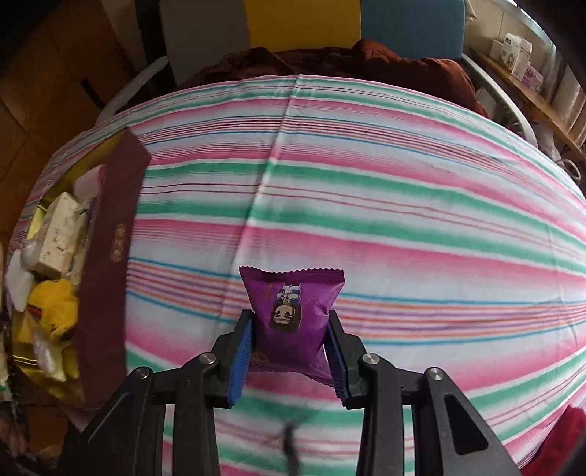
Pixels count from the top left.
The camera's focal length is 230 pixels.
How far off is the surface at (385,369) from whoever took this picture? Around 7 cm.
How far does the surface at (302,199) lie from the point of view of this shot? Looks like 17 cm.
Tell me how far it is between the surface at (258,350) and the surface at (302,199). Best guess: 12 cm.
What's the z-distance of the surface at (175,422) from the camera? Approximately 5 cm.
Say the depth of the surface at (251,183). About 18 cm from the camera.
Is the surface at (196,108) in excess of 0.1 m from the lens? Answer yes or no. Yes.
